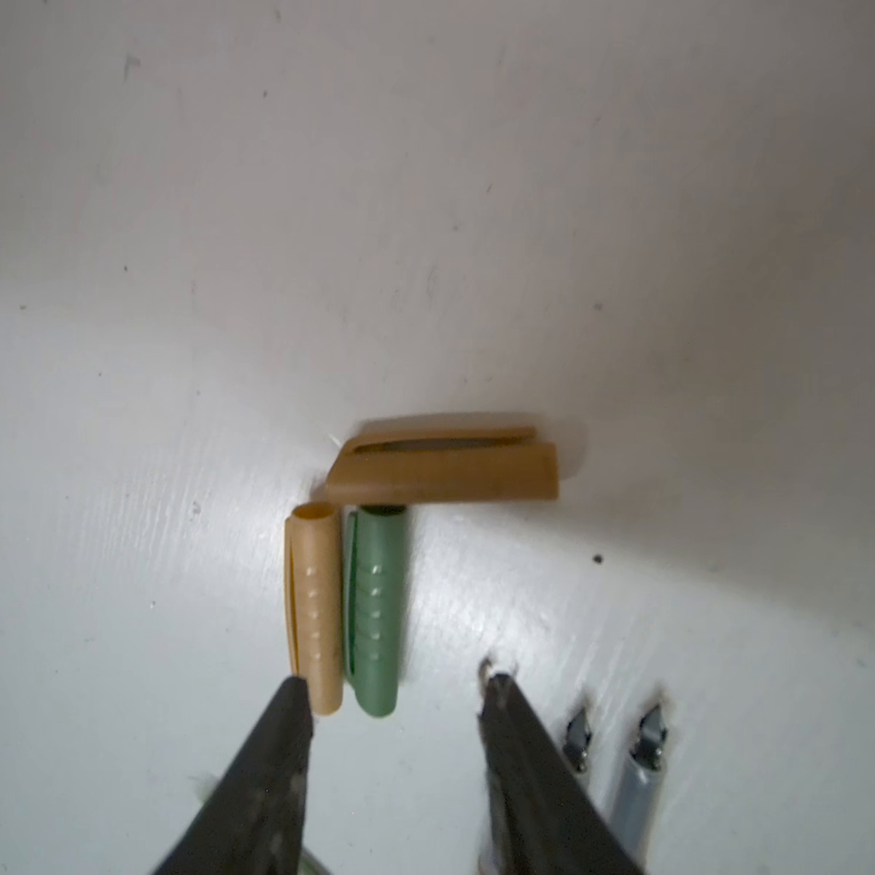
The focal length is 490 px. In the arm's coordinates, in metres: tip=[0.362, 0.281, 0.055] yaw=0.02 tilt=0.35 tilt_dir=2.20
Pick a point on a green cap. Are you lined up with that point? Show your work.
Green cap: pixel (376, 523)
Going straight down, the gripper lands at: (423, 587)
Error right in the picture ≈ -0.011 m
Error up in the picture ≈ 0.021 m
Picture right, in the arm's axes = (cos(yaw), sin(yaw)) = (cos(0.02), sin(0.02)) = (1.000, 0.020)
Picture up, in the arm's axes = (-sin(yaw), cos(yaw)) = (-0.020, 1.000)
Move = error right · picture right + error up · picture up = -0.011 · (1.000, 0.020) + 0.021 · (-0.020, 1.000) = (-0.011, 0.021) m
New position = tip + move = (0.362, 0.281) + (-0.011, 0.021) = (0.351, 0.302) m
Distance to move = √((-0.011)² + 0.021²) = 0.024 m
Lined up (within 0.02 m)? 0.024 ≥ 0.02, so no
